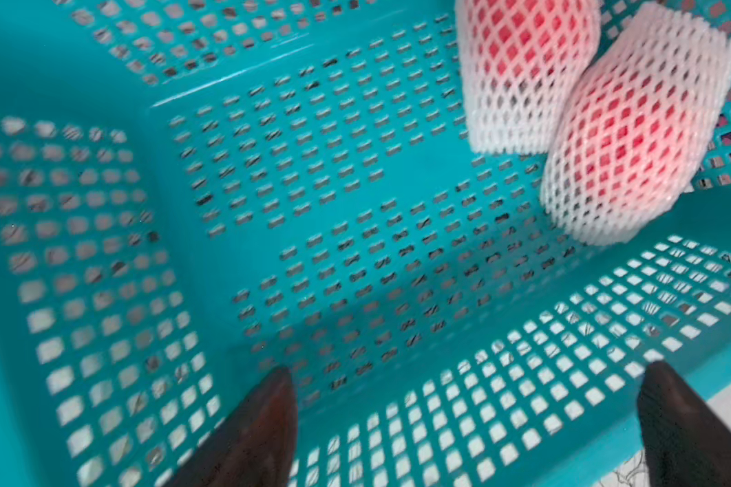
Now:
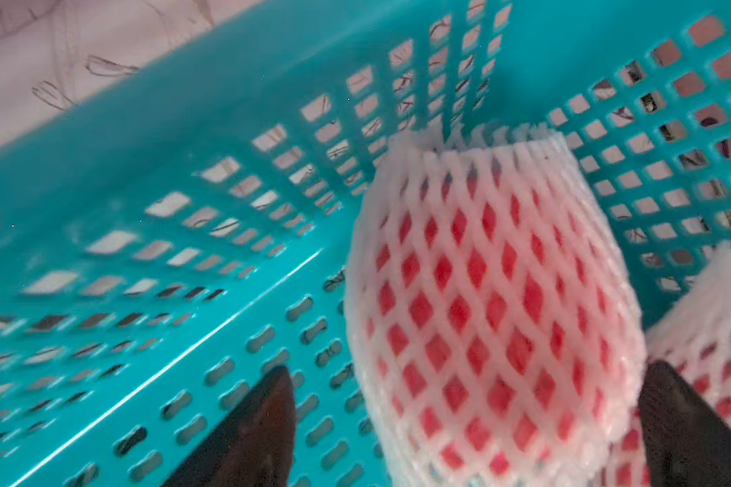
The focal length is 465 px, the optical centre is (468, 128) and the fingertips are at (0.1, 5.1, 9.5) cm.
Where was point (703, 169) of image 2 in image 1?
out of view
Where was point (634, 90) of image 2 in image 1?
out of view
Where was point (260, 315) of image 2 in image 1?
[399, 23]
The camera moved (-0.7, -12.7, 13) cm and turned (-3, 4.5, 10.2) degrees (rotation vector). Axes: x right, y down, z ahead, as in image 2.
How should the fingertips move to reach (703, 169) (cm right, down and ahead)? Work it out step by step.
Match in image 1: out of view, so can't triangulate
Depth ≈ 14.3 cm
Right of the camera = (x − centre x) × depth ÷ focal length = (703 − 468) × 14.3 ÷ 465 = 7.2 cm
Down from the camera = (y − centre y) × depth ÷ focal length = (169 − 128) × 14.3 ÷ 465 = 1.3 cm
From the fingertips = (right, down, depth) − fingertips = (7.2, 1.3, 14.3) − (0.1, 5.1, 9.5) = (7.1, -3.8, 4.8) cm
Between the fingers? no
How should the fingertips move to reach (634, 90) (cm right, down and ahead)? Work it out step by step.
Match in image 1: out of view, so can't triangulate
Depth ≈ 14.7 cm
Right of the camera = (x − centre x) × depth ÷ focal length = (634 − 468) × 14.7 ÷ 465 = 5.2 cm
Down from the camera = (y − centre y) × depth ÷ focal length = (90 − 128) × 14.7 ÷ 465 = -1.2 cm
From the fingertips = (right, down, depth) − fingertips = (5.2, -1.2, 14.7) − (0.1, 5.1, 9.5) = (5.1, -6.3, 5.2) cm
Between the fingers? no
